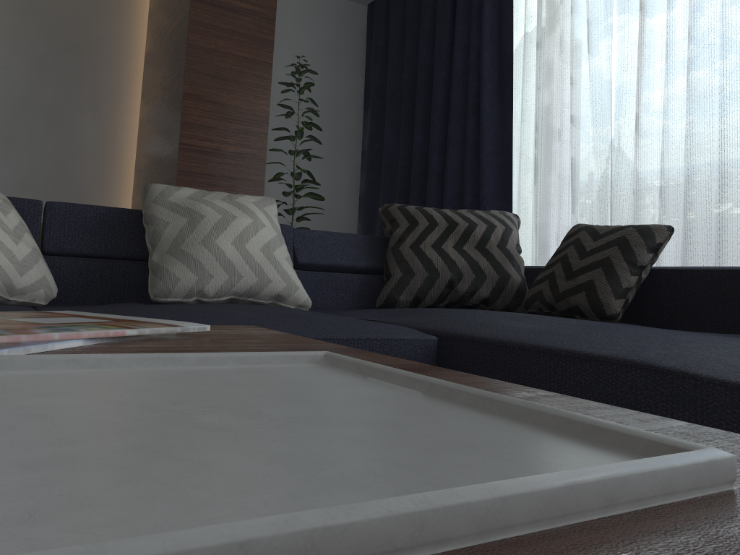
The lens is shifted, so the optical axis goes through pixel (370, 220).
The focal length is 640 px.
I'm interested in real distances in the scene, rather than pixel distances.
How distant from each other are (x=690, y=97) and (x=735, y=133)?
0.76ft

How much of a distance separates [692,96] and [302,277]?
176 centimetres

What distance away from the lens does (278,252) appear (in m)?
2.03

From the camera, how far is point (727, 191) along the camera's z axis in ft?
8.20

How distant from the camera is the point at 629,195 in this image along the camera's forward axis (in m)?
2.92

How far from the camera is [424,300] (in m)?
2.34

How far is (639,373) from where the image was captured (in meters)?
1.09

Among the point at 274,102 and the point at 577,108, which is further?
the point at 274,102

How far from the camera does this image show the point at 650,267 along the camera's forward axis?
1.99 meters

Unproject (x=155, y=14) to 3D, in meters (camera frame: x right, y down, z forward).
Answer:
(-1.30, -1.25, 3.88)

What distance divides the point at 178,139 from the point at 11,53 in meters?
1.49

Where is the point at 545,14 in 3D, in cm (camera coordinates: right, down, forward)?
(94, -110, 341)

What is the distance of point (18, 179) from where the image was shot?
3.76 meters

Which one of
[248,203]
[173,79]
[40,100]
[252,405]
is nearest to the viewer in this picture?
[252,405]

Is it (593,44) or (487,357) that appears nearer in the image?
(487,357)

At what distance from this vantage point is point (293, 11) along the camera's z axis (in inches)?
182

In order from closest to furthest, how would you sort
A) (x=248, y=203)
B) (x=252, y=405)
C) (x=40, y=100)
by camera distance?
(x=252, y=405) < (x=248, y=203) < (x=40, y=100)

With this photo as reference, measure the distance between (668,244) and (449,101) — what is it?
5.72 feet

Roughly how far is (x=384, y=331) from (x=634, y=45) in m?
2.18

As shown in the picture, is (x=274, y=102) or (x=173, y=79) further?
(x=274, y=102)

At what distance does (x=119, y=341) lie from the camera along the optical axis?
58 centimetres

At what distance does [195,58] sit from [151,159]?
726mm

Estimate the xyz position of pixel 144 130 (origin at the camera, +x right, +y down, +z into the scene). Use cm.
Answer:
(-135, -54, 383)
